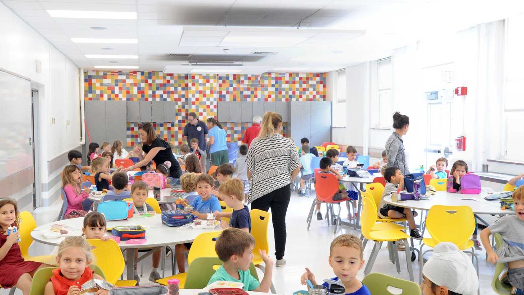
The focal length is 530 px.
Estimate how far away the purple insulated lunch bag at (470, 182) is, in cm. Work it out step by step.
Opposite edges: (470, 172), (470, 194)
Actual span ~ 21.8 cm
Span in the image = 194 - 172 = 22 px
Distance from the camera = focal length * actual span / span in the image = 530 * 21.8 / 22 = 525.2 cm
